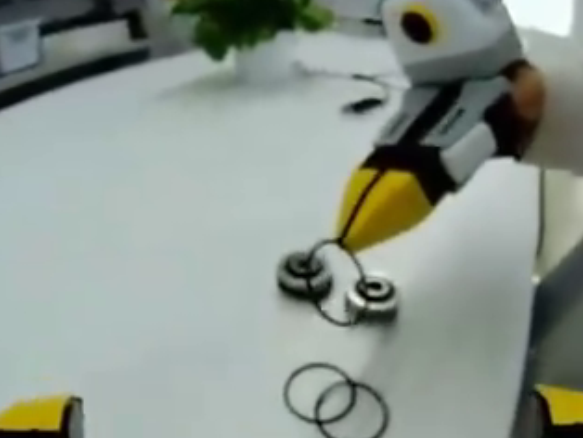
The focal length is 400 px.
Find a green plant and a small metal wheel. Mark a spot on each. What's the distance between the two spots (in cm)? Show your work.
Green plant: pixel (251, 2), depth ≈ 72.6 cm
Small metal wheel: pixel (305, 279), depth ≈ 28.9 cm
Gap across the image ≈ 49.9 cm
Depth gap = 72.6 - 28.9 = 43.7 cm
Distance = √(gap across the image² + depth gap²) = √(49.9² + 43.7²) = 66.3 cm
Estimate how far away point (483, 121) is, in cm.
19.2
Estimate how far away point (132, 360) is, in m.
0.237
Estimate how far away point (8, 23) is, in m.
1.813
